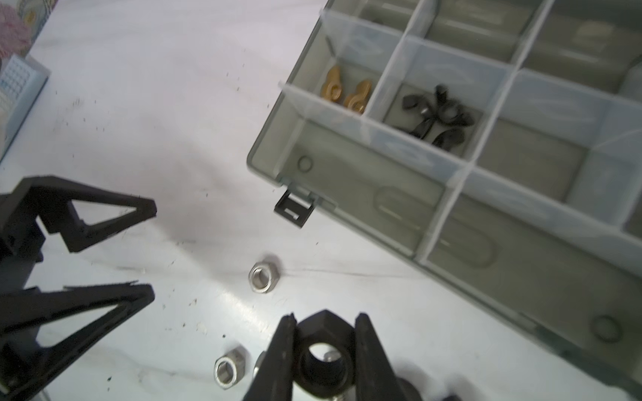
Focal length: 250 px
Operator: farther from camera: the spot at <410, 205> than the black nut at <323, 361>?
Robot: yes
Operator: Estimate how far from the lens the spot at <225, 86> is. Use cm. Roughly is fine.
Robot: around 28 centimetres
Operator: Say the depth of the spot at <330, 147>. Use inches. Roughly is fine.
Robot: around 9 inches
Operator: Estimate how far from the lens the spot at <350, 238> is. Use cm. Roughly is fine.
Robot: around 22 centimetres
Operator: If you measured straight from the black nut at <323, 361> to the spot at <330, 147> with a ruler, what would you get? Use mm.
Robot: around 172 millimetres
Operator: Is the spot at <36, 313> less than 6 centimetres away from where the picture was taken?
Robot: no
